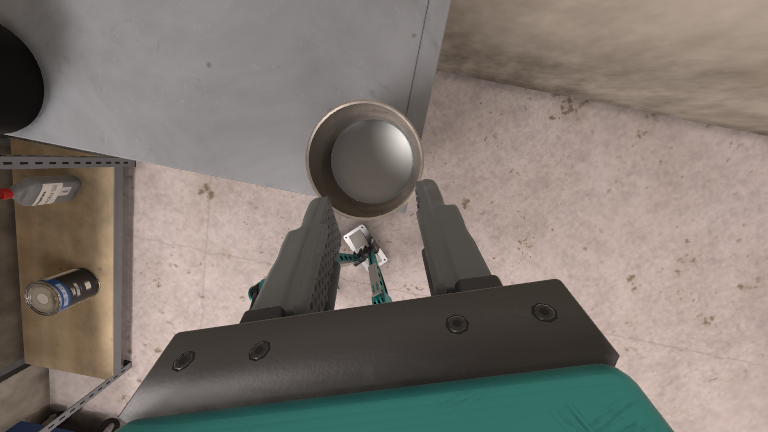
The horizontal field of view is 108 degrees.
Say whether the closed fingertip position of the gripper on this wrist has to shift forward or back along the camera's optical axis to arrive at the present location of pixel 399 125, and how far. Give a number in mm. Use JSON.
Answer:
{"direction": "forward", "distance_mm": 140}

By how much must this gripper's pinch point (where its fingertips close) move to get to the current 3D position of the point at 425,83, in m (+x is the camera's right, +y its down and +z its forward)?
(0.052, -0.150, 0.171)

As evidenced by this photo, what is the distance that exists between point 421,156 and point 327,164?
121 mm

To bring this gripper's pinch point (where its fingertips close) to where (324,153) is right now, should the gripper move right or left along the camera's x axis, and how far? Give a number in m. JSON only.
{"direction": "left", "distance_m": 0.059}

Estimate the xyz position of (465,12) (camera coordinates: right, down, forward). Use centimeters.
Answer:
(20.3, -50.6, 70.0)

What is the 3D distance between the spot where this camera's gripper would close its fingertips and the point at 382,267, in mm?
1192

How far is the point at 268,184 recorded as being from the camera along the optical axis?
1.161ft

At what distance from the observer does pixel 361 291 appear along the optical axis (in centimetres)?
134.8

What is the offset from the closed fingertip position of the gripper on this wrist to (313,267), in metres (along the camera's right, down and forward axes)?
(-0.021, 0.021, -0.052)

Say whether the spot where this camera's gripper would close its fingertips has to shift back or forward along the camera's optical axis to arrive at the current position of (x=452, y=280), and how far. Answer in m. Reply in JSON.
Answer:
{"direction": "back", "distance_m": 0.071}

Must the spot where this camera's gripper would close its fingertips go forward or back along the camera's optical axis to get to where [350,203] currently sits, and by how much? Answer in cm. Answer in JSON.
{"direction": "forward", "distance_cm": 15.3}

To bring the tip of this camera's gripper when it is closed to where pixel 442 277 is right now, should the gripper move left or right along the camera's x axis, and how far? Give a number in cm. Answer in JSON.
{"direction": "right", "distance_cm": 2.2}

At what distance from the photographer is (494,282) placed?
77mm

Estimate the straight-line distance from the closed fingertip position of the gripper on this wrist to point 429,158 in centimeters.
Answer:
111.0

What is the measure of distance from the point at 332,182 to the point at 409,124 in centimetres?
12.0

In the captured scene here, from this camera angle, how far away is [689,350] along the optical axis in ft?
4.391

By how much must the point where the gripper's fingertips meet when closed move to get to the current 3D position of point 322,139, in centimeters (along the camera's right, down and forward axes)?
(-5.5, -7.2, 12.0)

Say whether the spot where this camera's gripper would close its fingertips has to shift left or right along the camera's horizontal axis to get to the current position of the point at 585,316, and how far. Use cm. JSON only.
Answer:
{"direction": "right", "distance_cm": 4.4}

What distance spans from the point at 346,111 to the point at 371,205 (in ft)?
0.359

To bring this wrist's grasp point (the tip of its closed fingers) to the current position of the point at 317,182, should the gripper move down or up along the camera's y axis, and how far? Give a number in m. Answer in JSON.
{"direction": "up", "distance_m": 0.029}
